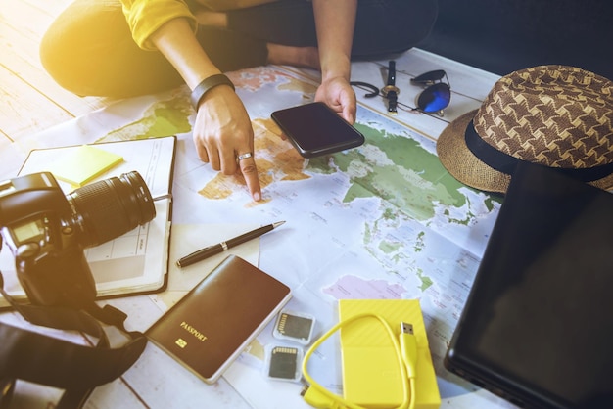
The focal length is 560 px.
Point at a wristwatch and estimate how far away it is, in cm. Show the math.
Location: (391, 89)
Endpoints: (391, 60), (393, 114)
Apparent size = √((393 − 391)² + (114 − 60)²) = 54 px
Physical size ≈ 8.7 cm
Distance from the camera = focal length × physical size / apparent size = 560 × 8.7 / 54 = 90.2 cm
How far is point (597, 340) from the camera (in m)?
0.463
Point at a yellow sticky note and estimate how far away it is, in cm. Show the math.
Location: (84, 164)
Endpoints: (51, 172), (122, 157)
Apparent size = √((122 − 51)² + (172 − 157)²) = 73 px
Physical size ≈ 9.1 cm
Distance from the camera = focal length × physical size / apparent size = 560 × 9.1 / 73 = 69.8 cm
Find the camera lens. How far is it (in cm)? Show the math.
Location: (112, 207)
Endpoints: (75, 221), (150, 193)
Apparent size = √((150 − 75)² + (221 − 193)²) = 80 px
Physical size ≈ 8.1 cm
Distance from the camera = focal length × physical size / apparent size = 560 × 8.1 / 80 = 56.7 cm
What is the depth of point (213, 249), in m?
0.608
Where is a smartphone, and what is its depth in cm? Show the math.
Location: (316, 129)
Endpoints: (270, 115), (363, 142)
Apparent size = √((363 − 270)² + (142 − 115)²) = 97 px
Physical size ≈ 12.6 cm
Distance from the camera = focal length × physical size / apparent size = 560 × 12.6 / 97 = 72.7 cm
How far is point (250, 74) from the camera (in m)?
0.952
